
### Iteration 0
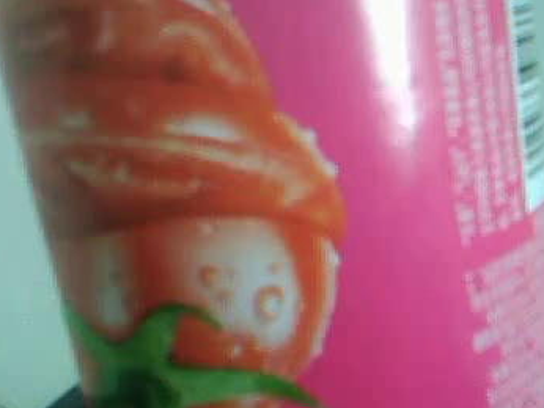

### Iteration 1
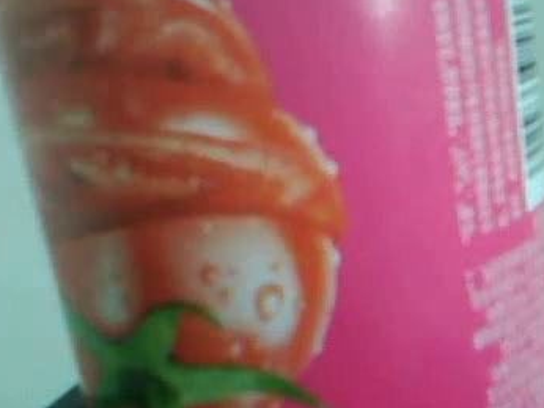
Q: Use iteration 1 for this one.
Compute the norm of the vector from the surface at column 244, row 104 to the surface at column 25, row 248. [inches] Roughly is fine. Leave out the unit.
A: 17
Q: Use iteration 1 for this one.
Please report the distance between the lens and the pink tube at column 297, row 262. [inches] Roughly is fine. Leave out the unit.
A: 3
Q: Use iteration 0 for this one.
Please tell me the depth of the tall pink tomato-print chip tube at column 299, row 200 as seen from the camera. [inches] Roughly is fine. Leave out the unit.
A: 3
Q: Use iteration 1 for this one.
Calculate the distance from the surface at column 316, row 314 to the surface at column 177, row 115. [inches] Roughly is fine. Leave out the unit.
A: 1
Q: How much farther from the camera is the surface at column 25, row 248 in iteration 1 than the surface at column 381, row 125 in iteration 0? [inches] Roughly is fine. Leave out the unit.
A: 16
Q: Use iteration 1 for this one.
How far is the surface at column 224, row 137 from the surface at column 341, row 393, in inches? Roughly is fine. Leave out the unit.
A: 1
